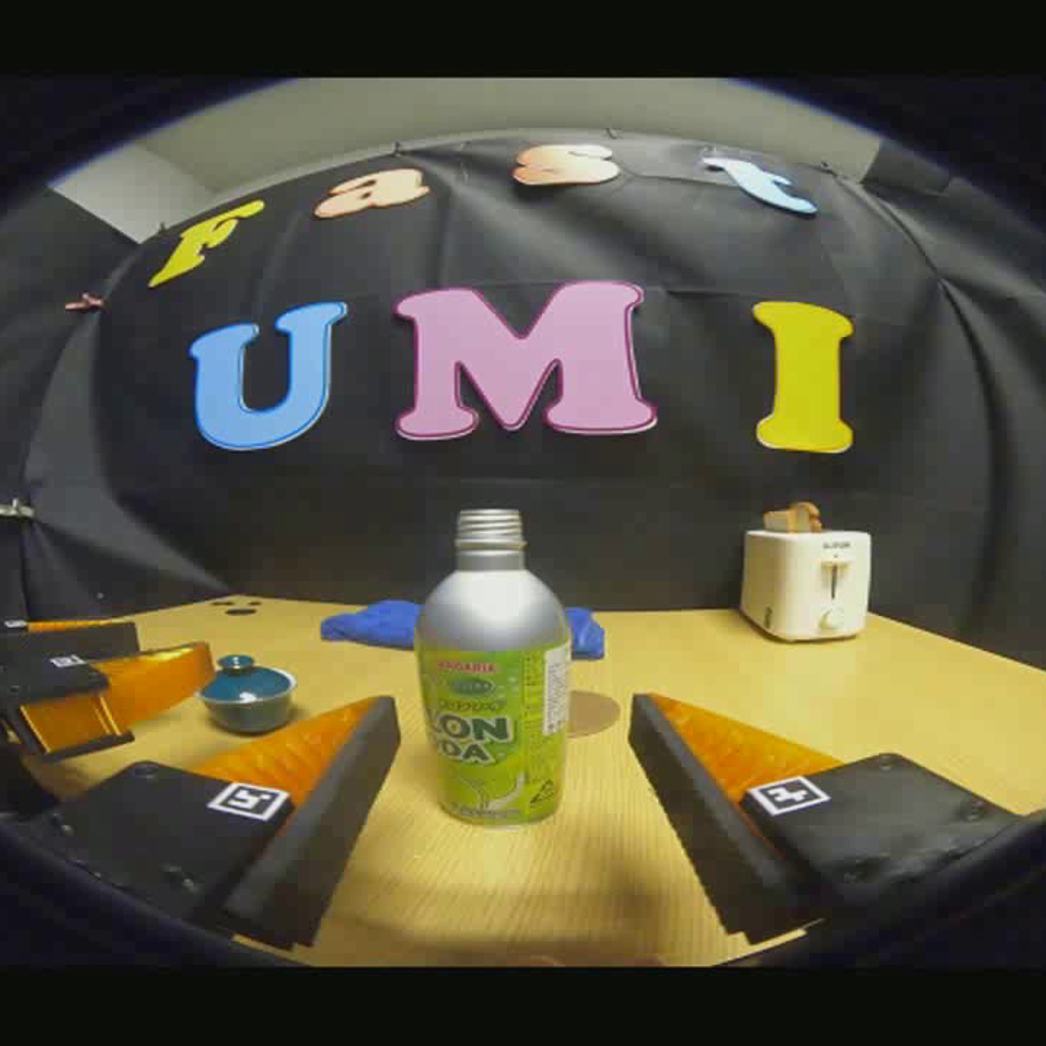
The coaster seen at column 594, row 712 from the teacup seen at column 247, row 696, distance, in centimetres?
=> roughly 26.8 centimeters
Which has the lower depth value, the bottle or the coaster?
=> the bottle
The bottle — how wide is it in reality, in centimetres?
=> roughly 6.2 centimeters
